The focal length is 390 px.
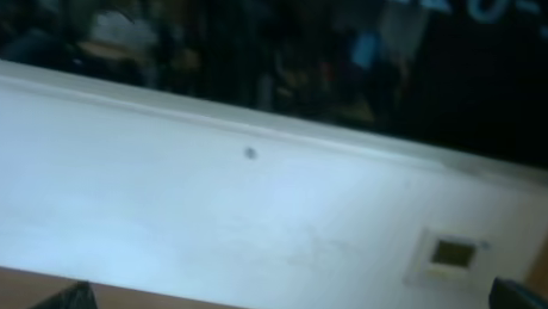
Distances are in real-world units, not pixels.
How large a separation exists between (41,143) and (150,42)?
0.255m

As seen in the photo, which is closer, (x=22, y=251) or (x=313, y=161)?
(x=313, y=161)

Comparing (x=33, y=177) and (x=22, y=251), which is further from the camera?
(x=22, y=251)

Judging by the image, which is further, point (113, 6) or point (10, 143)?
point (10, 143)

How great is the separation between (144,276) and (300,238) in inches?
12.51

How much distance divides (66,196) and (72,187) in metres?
0.022

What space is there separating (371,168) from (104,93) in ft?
1.507

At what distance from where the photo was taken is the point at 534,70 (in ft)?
2.085

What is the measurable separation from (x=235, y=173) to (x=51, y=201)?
0.339 metres

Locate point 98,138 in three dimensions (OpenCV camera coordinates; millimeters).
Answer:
(-294, -26, 655)

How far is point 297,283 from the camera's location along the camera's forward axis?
75.2 centimetres

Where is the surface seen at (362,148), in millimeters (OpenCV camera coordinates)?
(150, -10, 648)

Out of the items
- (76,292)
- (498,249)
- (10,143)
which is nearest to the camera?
(76,292)

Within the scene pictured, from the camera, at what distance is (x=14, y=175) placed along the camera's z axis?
685 mm

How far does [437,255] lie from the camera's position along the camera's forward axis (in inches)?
28.05

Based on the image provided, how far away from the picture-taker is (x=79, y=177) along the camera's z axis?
0.681 m

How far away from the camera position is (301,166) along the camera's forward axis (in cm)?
66.0

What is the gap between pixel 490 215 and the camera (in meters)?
0.680

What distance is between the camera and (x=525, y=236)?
695mm

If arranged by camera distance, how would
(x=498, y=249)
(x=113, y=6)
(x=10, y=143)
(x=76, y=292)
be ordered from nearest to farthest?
(x=76, y=292) → (x=113, y=6) → (x=10, y=143) → (x=498, y=249)

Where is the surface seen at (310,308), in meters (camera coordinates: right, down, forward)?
(0.074, 0.311, 0.774)

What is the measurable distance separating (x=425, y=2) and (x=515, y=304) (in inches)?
24.21

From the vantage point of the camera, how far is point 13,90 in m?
0.627
